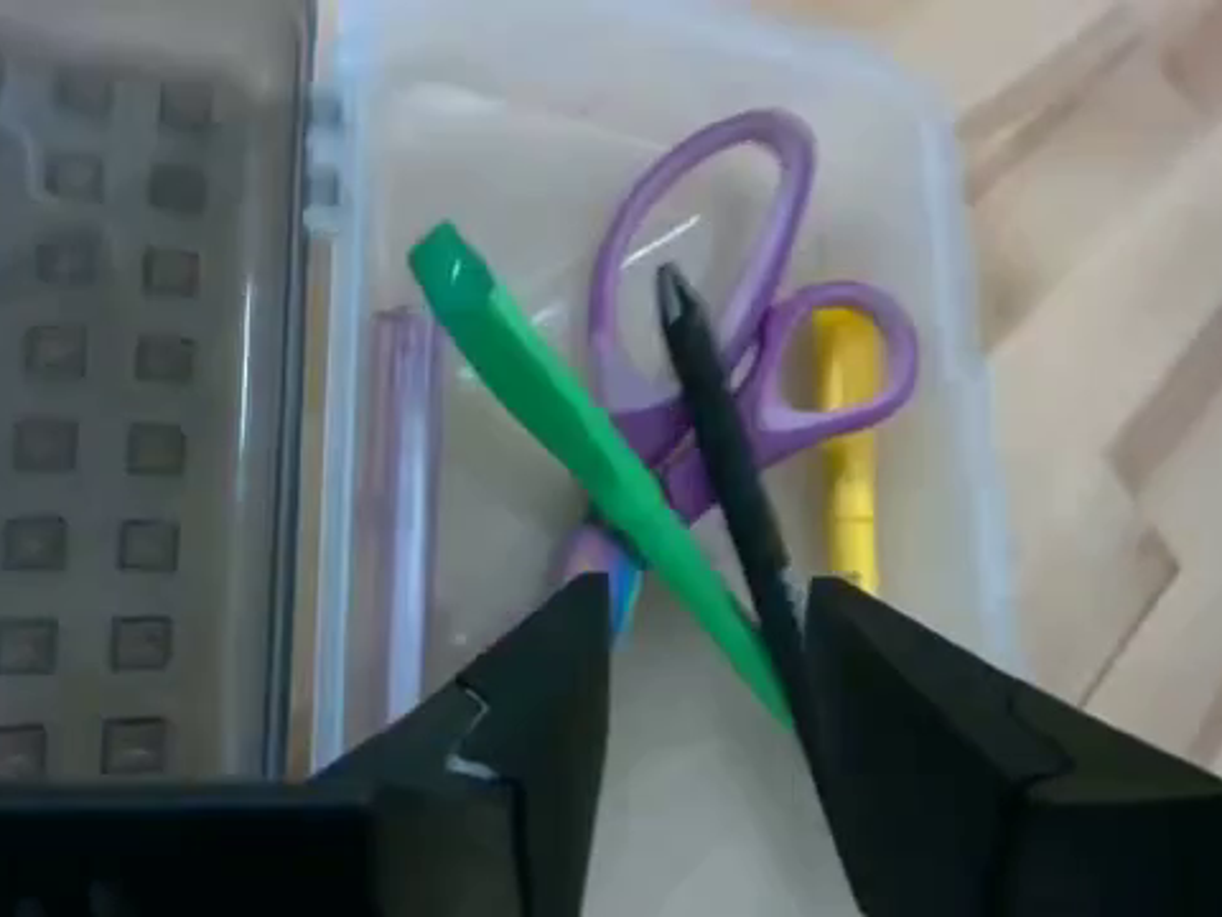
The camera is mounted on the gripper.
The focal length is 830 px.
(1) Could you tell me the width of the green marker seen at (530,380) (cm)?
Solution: I'd put it at 1.1 cm.
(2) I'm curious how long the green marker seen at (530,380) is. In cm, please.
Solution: It comes to about 11.0 cm.
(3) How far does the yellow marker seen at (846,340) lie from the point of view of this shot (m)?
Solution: Roughly 0.190 m from the viewpoint.
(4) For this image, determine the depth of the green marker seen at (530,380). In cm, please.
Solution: 14.4 cm.
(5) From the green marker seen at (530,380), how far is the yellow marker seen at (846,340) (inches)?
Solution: 3.3 in
